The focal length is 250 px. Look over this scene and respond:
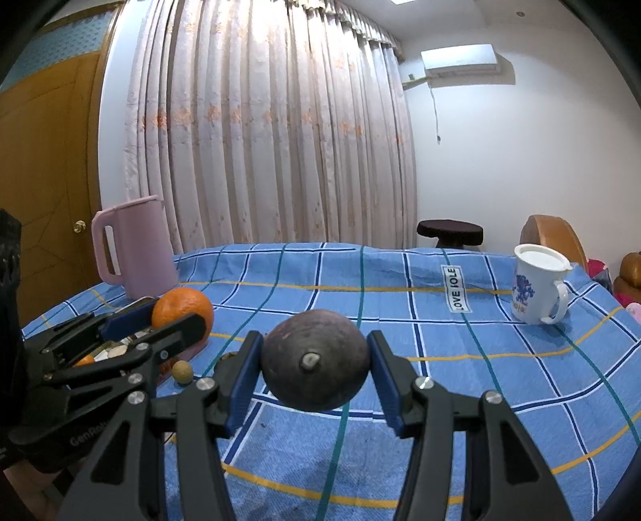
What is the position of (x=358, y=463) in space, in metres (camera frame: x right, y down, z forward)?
(0.033, 0.136, 0.135)

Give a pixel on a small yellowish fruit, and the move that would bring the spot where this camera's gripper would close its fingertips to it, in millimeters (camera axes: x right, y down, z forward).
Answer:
[182, 371], offset (-138, 66, 89)

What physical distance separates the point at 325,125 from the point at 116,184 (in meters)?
1.29

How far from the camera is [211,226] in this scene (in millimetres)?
1149

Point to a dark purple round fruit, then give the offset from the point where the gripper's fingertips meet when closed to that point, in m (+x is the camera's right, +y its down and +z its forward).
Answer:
(315, 359), offset (0.000, -0.005, -0.042)

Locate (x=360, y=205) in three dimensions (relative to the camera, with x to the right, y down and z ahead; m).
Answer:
(0.373, -0.533, 1.836)

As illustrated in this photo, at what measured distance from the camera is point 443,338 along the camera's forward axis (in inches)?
10.26

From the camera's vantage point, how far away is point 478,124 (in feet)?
5.38

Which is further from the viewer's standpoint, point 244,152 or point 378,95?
point 378,95

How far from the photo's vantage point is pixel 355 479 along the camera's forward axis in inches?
4.85

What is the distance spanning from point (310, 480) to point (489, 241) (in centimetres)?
260.9

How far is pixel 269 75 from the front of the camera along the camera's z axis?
1.07 meters

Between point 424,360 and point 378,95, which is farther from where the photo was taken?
point 378,95

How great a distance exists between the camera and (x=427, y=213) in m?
2.37

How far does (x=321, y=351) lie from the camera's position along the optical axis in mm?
91

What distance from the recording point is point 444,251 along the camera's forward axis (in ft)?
1.30

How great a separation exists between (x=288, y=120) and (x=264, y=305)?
4.360ft

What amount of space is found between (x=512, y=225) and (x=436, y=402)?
2.59 m
